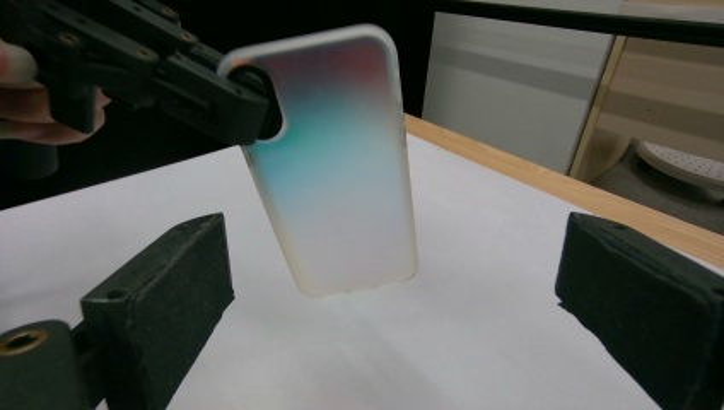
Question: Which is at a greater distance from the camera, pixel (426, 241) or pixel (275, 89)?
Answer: pixel (426, 241)

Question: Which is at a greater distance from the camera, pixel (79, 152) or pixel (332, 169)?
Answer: pixel (79, 152)

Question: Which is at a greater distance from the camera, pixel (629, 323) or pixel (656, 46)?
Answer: pixel (656, 46)

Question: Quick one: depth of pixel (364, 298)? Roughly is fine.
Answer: around 12 in

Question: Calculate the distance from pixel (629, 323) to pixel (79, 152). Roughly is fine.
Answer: around 41 in

